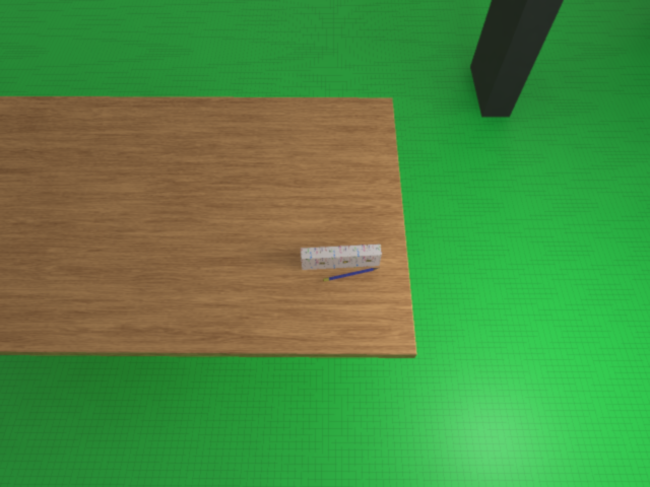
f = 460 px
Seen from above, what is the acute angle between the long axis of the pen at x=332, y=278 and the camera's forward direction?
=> 76°.
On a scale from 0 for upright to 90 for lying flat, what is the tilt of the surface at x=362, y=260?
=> 2°.
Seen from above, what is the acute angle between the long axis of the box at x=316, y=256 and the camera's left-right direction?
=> 3°.
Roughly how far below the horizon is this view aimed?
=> 59°.
